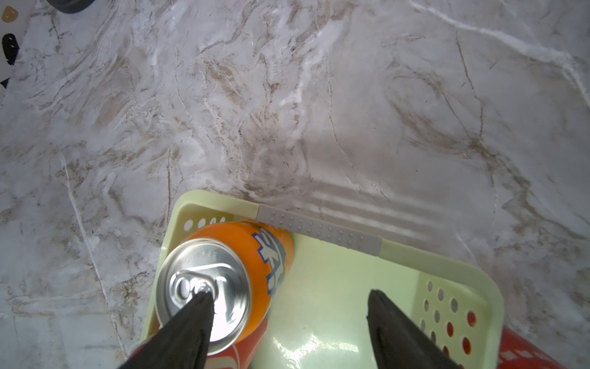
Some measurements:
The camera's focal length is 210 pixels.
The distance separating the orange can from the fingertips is 0.039m.
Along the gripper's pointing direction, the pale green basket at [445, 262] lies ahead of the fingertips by 0.023m.
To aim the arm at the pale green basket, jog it 0.085m right and 0.000m up.
